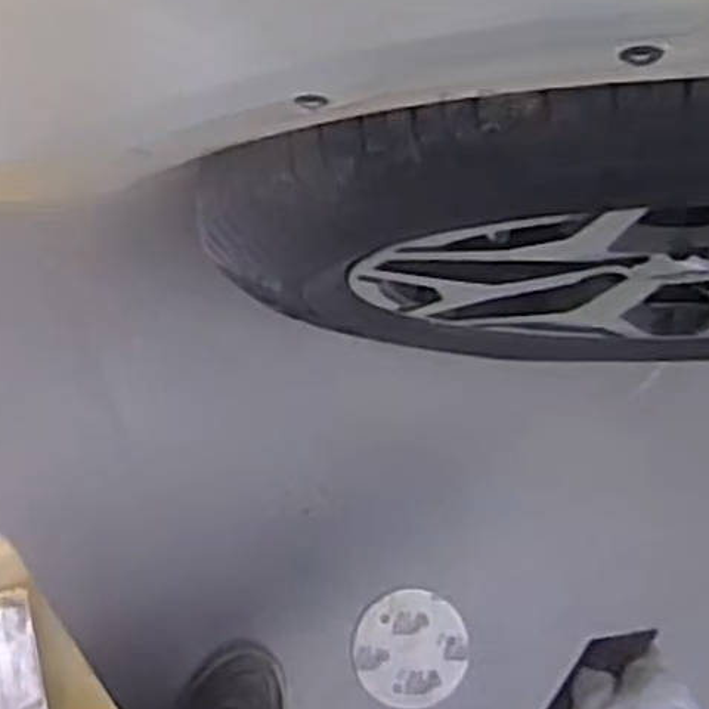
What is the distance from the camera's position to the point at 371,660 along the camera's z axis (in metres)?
1.11

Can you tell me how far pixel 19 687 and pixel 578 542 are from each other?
916 millimetres

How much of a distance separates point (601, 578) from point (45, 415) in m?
0.61

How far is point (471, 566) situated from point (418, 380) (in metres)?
0.20

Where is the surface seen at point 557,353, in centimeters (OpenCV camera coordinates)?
(18.1, 0.3, 107.1)

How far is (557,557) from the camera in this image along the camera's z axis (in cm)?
120.4

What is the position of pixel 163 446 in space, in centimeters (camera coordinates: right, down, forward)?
(-19.2, 9.3, 111.7)

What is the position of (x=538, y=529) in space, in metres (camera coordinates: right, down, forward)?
(0.190, 0.185, 1.196)

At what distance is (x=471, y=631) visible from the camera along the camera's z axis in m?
1.15

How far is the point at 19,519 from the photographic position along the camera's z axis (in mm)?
1107

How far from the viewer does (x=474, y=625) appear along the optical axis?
1.15 meters

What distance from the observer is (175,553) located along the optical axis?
1.12 m

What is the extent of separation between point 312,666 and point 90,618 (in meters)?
0.23

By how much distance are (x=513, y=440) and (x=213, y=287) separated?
1.139 feet

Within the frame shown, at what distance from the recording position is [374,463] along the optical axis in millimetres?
1154

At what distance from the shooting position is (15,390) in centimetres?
109.4

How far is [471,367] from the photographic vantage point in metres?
1.17

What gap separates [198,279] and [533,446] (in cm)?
38.5
